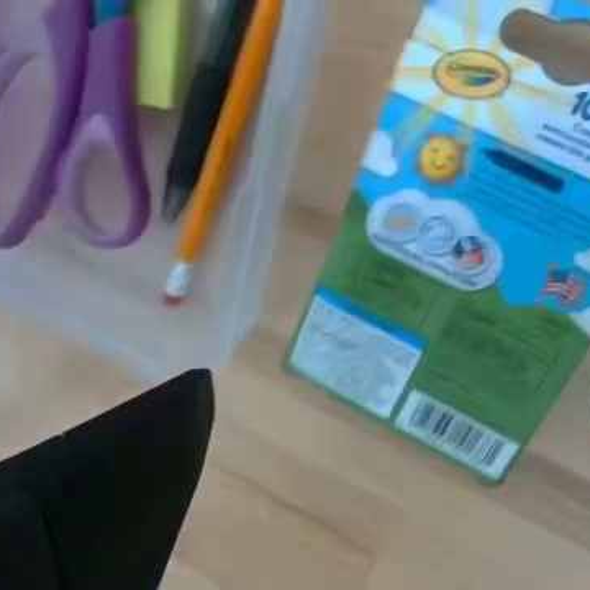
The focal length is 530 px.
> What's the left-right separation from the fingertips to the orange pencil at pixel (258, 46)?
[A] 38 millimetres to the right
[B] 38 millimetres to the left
[B] 38 millimetres to the left
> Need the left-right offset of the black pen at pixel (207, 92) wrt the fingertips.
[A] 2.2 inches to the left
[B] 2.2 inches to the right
[A] 2.2 inches to the left
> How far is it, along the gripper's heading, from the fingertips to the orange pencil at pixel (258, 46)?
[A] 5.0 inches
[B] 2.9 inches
[B] 2.9 inches
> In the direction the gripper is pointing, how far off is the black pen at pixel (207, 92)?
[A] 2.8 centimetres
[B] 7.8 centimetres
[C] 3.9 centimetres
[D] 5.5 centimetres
[B] 7.8 centimetres
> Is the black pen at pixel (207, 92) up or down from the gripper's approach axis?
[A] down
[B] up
[B] up
